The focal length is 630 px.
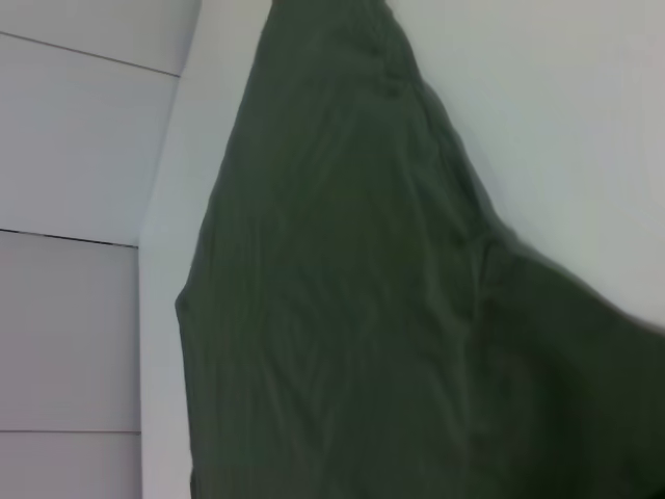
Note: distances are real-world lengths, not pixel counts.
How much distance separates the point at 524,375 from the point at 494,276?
41mm

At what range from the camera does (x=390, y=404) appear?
1.040 feet

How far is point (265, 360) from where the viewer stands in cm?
49.8

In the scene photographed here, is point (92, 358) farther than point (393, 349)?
Yes

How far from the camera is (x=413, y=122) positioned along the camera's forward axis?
320 mm

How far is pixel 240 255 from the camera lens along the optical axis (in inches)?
23.30

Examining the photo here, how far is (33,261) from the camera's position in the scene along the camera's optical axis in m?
1.131

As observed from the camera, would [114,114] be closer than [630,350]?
No

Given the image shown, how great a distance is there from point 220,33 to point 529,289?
0.655 m

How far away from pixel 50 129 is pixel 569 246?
3.214 ft

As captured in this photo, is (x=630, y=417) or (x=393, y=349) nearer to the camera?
(x=630, y=417)

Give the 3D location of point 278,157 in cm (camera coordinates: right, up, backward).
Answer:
(-4.9, 7.8, -52.0)

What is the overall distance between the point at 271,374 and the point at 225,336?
0.140 m

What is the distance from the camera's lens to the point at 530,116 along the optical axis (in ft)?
0.827

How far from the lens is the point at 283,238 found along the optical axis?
49.1cm

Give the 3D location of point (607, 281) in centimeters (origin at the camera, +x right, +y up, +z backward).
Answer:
(8.9, -1.0, -20.9)

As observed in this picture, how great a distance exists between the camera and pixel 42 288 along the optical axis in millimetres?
1107

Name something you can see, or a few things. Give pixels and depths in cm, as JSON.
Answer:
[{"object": "shirt", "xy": [395, 313], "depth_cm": 32.1}]
